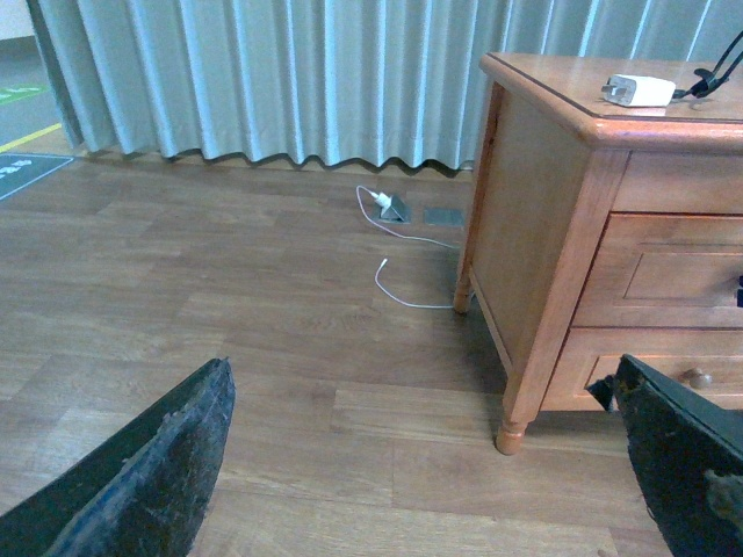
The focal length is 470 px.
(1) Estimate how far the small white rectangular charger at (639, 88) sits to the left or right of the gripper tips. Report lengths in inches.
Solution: 9.4 in to the right
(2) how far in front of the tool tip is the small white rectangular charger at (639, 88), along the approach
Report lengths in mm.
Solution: 378 mm
